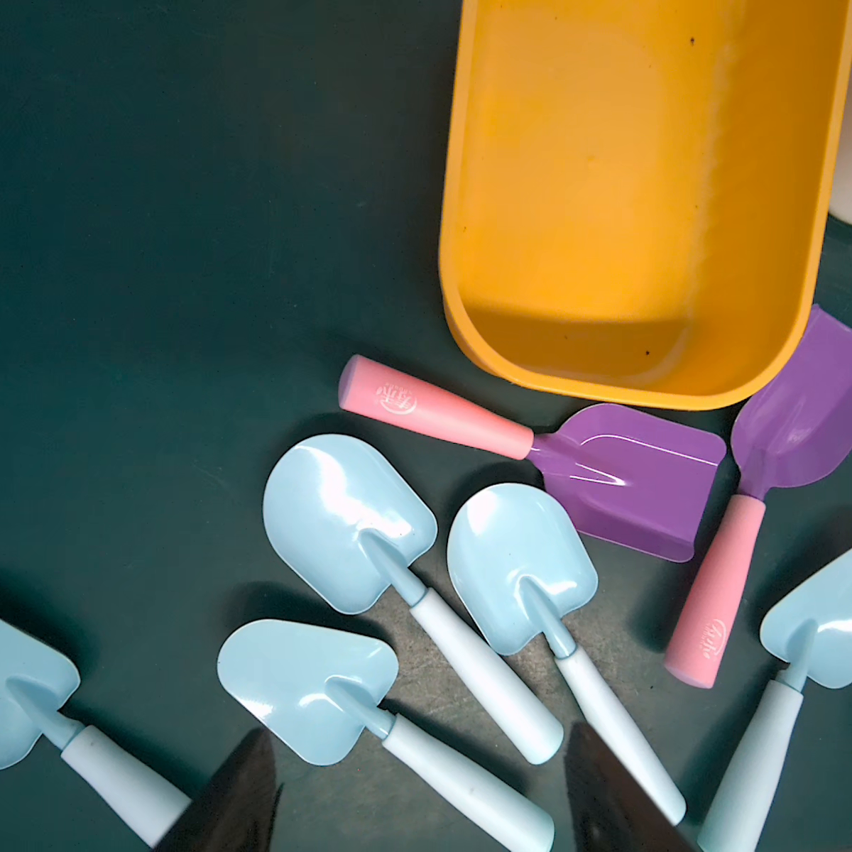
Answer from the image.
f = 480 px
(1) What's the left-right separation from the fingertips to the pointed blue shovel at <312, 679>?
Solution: 0.057 metres to the left
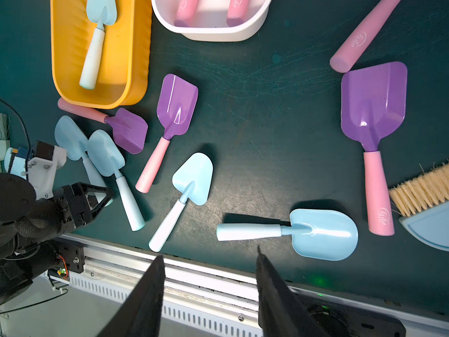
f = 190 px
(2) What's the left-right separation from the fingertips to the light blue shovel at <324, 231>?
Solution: 0.172 metres to the right
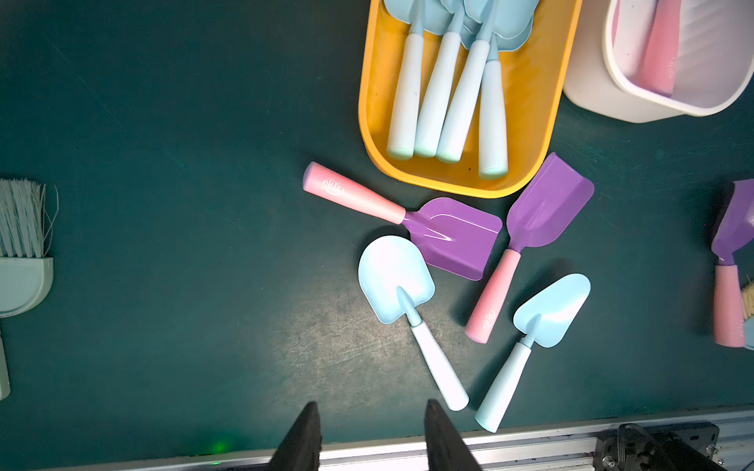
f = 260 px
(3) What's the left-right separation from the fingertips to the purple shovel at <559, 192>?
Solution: 0.206 metres to the right
